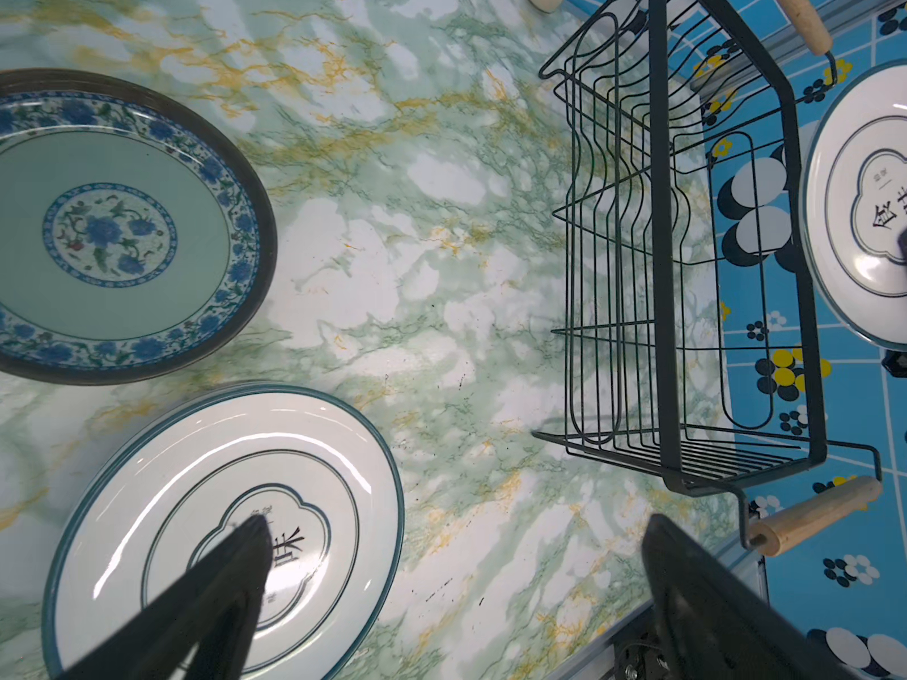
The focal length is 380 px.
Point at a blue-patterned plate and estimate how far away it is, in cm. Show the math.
Position in the image: (76, 224)
Edges: (81, 72), (81, 383)
Apparent size = 383 - 72 = 311 px
Real size ~ 14.9 cm
Depth = focal length * real size / apparent size = 380 * 14.9 / 311 = 18.2 cm
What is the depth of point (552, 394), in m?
0.42
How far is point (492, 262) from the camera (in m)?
0.39
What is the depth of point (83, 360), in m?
0.18
